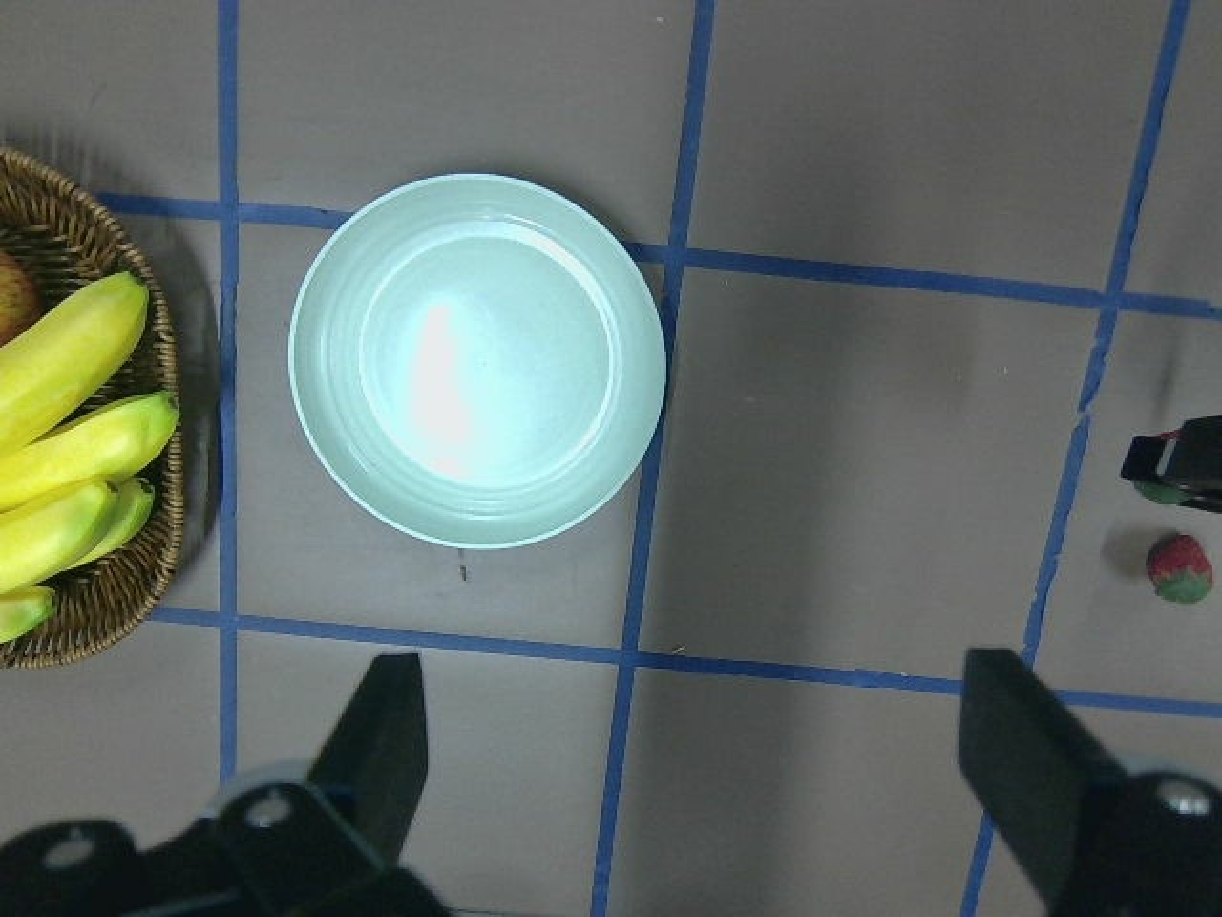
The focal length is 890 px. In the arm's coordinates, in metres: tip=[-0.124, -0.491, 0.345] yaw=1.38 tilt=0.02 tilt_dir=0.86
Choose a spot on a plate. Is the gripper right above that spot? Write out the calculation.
Plate: pixel (478, 358)
Spot straight below the gripper: (648, 397)
Offset right in the picture: about -0.091 m
Offset up in the picture: about 0.021 m
Picture right, in the arm's axes = (cos(yaw), sin(yaw)) = (cos(1.38), sin(1.38)) = (0.190, 0.982)
Picture up, in the arm's axes = (-sin(yaw), cos(yaw)) = (-0.982, 0.190)
Move = offset right * picture right + offset up * picture up = -0.091 * (0.190, 0.982) + 0.021 * (-0.982, 0.190) = (-0.038, -0.085) m
Goal = tip + move = (-0.124, -0.491) + (-0.038, -0.085) = (-0.162, -0.576) m
Distance to move = sqrt((-0.038)^2 + (-0.085)^2) = 0.093 m
Lined up (within 0.02 m)? 0.093 >= 0.02, so no
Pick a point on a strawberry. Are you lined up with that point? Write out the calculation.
Strawberry: pixel (1177, 568)
Spot straight below the gripper: (648, 397)
Offset right in the picture: about 0.293 m
Offset up in the picture: about -0.101 m
Picture right, in the arm's axes = (cos(yaw), sin(yaw)) = (cos(1.38), sin(1.38)) = (0.190, 0.982)
Picture up, in the arm's axes = (-sin(yaw), cos(yaw)) = (-0.982, 0.190)
Move = offset right * picture right + offset up * picture up = 0.293 * (0.190, 0.982) + (-0.101) * (-0.982, 0.190) = (0.155, 0.269) m
Goal = tip + move = (-0.124, -0.491) + (0.155, 0.269) = (0.031, -0.222) m
Distance to move = sqrt(0.155^2 + 0.269^2) = 0.310 m
Lined up (within 0.02 m)? 0.310 >= 0.02, so no
